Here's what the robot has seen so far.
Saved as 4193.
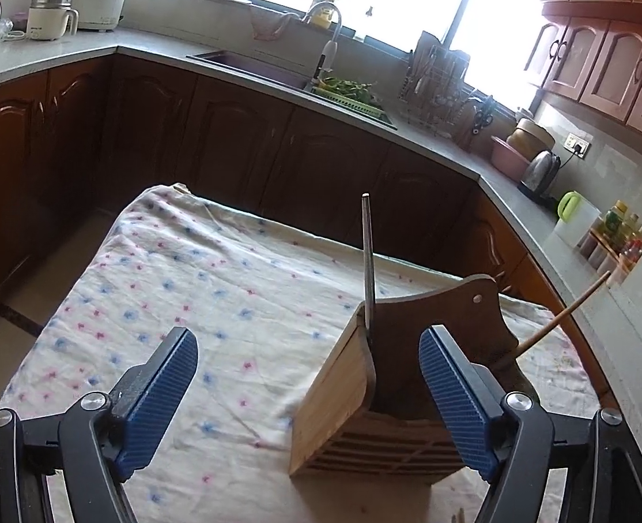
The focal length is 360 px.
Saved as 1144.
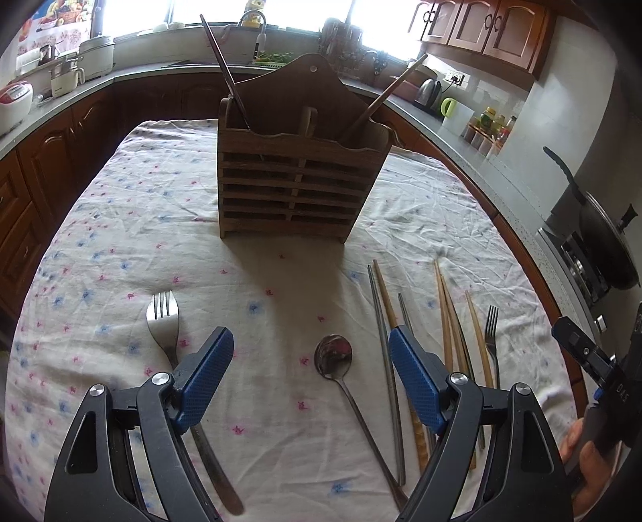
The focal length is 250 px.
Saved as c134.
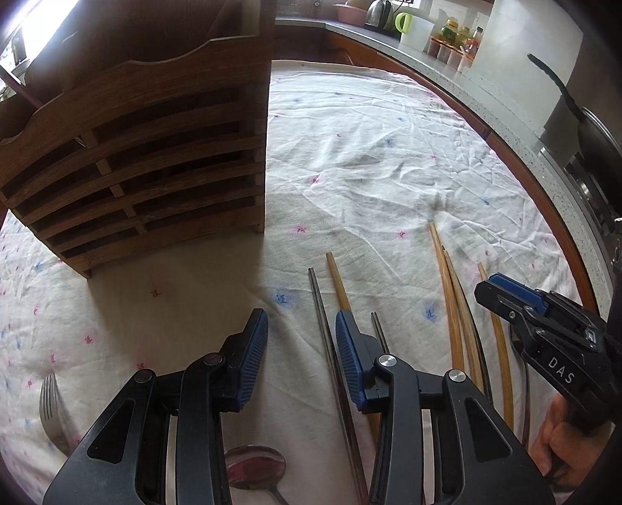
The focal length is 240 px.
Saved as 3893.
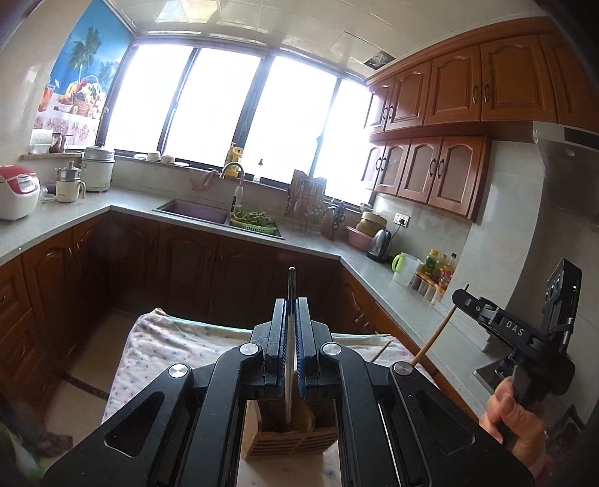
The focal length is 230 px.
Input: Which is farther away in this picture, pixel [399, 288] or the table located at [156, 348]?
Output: Pixel [399, 288].
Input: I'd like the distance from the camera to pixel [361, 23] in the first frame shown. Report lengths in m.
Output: 1.44 m.
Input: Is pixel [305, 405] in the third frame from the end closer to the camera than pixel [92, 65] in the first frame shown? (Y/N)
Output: Y.
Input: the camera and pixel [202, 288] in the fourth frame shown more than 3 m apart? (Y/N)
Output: N.
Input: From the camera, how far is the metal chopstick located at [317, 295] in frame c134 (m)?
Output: 0.13 m.
